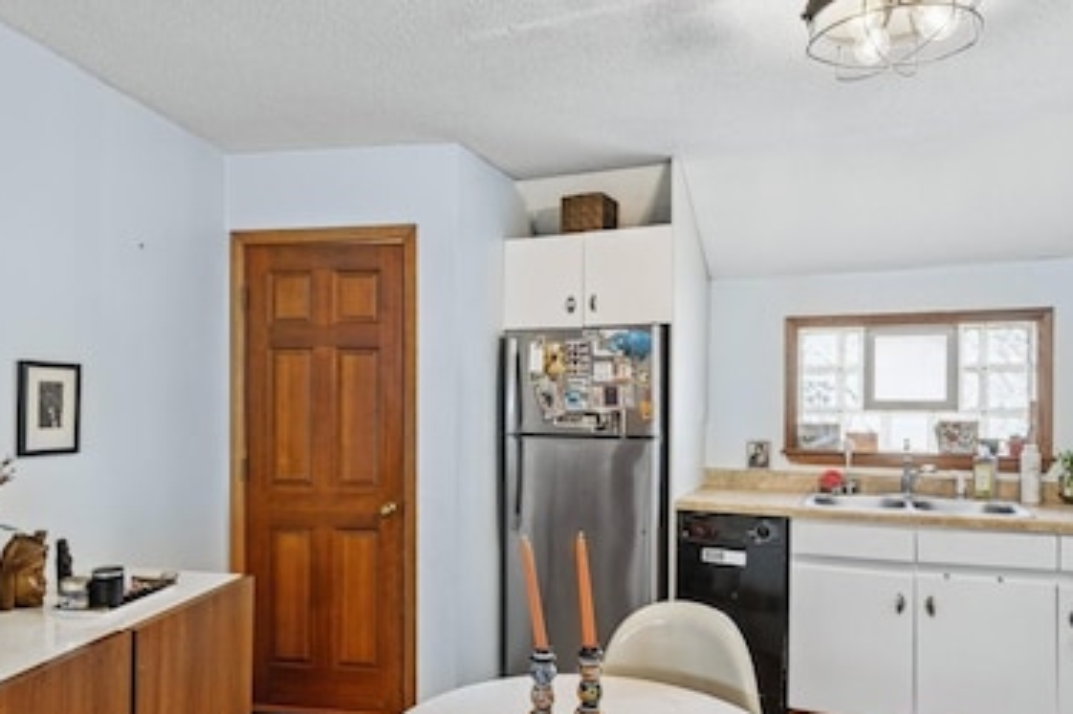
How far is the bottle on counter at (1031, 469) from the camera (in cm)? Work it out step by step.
Edges: (1030, 441), (1030, 506)
Physical span ≈ 27.6 cm
Apparent span = 506 - 441 = 65 px
Focal length ≈ 830 px
Distance from the camera = focal length × physical span / apparent span = 830 × 27.6 / 65 = 352.4 cm
